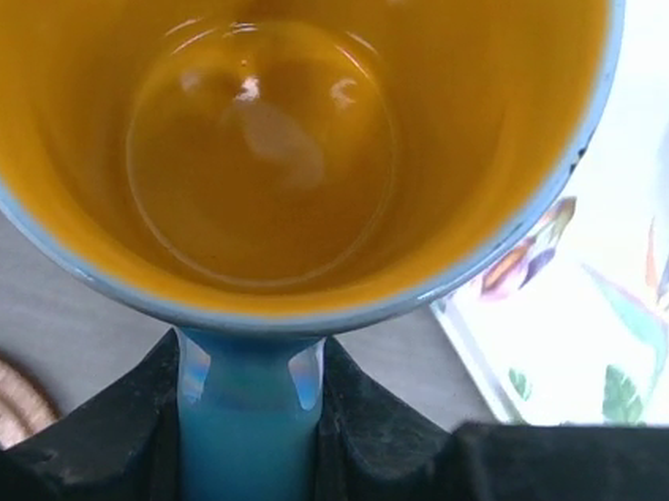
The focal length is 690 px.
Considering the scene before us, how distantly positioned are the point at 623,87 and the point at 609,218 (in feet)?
0.17

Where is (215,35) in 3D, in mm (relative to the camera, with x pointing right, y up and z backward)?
(-25, 46, -144)

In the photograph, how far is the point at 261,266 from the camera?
5.51 inches

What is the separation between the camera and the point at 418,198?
12.8 centimetres

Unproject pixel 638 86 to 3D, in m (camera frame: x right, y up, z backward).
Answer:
(0.120, 0.066, -0.287)

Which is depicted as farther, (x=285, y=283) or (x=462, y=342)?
(x=462, y=342)

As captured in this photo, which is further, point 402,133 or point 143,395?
point 402,133

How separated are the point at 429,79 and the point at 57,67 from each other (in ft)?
0.21

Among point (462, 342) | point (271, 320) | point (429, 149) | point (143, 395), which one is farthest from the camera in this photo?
point (462, 342)

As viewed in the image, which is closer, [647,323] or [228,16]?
[228,16]

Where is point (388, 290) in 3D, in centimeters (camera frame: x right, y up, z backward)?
(0.5, -0.4, -6.9)

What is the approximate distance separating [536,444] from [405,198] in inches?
4.04

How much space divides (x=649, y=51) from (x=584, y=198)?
6.4 cm

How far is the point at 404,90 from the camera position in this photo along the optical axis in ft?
0.45

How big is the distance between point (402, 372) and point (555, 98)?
213 mm

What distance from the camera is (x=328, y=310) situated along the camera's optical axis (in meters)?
0.07

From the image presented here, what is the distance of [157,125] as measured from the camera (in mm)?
140

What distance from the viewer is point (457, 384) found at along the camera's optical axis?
11.43 inches

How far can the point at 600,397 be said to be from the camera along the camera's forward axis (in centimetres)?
29.1

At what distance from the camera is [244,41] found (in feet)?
0.48

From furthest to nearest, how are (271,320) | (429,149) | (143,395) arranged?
(429,149)
(143,395)
(271,320)

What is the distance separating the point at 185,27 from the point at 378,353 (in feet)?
0.59

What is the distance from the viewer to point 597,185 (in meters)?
0.29
